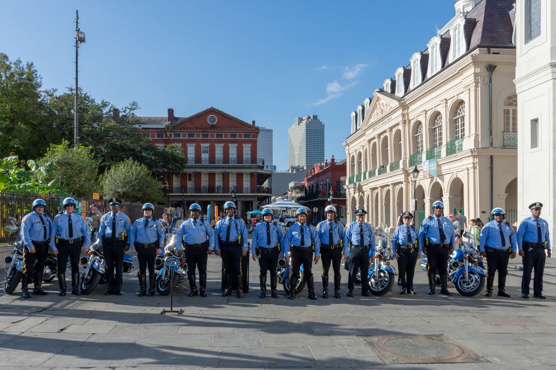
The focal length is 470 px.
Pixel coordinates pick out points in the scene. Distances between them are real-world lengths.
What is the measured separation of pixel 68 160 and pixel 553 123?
22.9 metres

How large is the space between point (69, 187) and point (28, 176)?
566cm

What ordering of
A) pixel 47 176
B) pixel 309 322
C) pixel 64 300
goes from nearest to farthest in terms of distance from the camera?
pixel 309 322 < pixel 64 300 < pixel 47 176

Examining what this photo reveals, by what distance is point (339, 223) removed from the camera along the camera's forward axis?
1019cm

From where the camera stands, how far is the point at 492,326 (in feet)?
23.8

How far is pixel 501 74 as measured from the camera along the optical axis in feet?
79.4

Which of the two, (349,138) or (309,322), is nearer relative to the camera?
(309,322)

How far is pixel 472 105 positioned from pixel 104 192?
24.0 m

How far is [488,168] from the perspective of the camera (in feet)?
79.6

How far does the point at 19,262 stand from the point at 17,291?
0.91 meters

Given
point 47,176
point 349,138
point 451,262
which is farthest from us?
point 349,138

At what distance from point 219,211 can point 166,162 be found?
1845cm

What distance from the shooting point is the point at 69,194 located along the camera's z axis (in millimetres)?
18844

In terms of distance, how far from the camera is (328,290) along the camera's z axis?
10727 millimetres

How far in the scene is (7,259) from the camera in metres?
9.83

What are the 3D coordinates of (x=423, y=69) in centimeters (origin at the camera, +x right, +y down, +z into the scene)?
(987, -786, 3206)

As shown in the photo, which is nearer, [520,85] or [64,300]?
[64,300]

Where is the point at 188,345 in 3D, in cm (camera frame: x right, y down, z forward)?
(-116, 208, 611)

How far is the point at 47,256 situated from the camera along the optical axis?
10398 millimetres

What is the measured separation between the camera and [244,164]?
203ft

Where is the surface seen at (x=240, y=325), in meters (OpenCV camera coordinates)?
(-0.57, 2.16, 7.24)

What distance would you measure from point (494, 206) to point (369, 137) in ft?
64.4

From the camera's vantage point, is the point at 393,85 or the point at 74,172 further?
the point at 393,85
